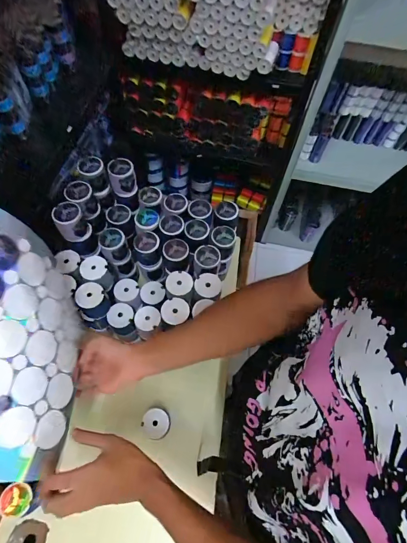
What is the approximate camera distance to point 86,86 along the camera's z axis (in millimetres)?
1162

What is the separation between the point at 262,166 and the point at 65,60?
35.95 inches

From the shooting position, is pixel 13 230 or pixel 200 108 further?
pixel 200 108

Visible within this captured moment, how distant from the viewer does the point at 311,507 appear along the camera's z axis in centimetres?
26.8

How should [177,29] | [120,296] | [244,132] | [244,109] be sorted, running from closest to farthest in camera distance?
[120,296], [177,29], [244,109], [244,132]

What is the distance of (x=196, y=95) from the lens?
3.714 ft

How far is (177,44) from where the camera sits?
0.985 metres

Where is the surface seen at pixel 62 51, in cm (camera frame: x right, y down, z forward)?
(-45.9, -71.8, 101.9)

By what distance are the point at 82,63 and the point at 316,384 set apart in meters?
1.269

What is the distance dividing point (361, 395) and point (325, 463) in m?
0.078

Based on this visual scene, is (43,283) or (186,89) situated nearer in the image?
(43,283)

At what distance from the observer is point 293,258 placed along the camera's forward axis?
5.797 feet

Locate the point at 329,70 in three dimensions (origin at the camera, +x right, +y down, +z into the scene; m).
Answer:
(0.426, -0.679, 1.054)

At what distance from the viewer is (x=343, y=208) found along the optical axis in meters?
1.564

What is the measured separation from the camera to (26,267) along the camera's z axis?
0.451 m

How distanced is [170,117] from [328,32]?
23.91 inches

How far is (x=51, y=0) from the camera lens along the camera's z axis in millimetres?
892

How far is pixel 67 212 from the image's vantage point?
0.637 meters

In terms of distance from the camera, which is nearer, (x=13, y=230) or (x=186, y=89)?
(x=13, y=230)

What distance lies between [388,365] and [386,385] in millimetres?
15

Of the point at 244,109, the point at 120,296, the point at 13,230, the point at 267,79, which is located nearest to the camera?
the point at 13,230

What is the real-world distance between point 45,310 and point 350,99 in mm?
1335

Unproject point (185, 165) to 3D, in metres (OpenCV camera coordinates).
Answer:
(-0.091, -0.544, 1.606)
